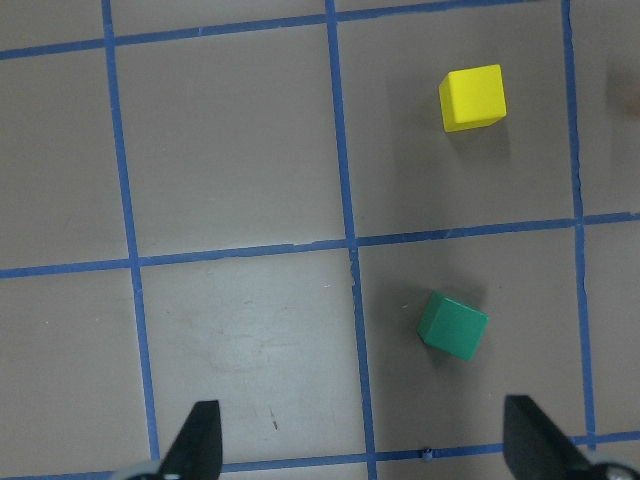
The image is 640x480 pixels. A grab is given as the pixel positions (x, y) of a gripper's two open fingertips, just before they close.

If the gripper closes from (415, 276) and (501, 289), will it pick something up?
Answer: No

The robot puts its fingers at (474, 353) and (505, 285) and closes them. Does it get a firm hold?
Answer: No

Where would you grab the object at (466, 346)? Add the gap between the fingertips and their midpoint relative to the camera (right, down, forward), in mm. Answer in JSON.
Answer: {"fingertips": [[437, 356], [465, 288]], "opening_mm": 77, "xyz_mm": [132, 83, 476]}

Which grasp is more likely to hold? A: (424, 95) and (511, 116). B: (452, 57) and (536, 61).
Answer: A

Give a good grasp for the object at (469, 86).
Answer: [[460, 61], [476, 142]]

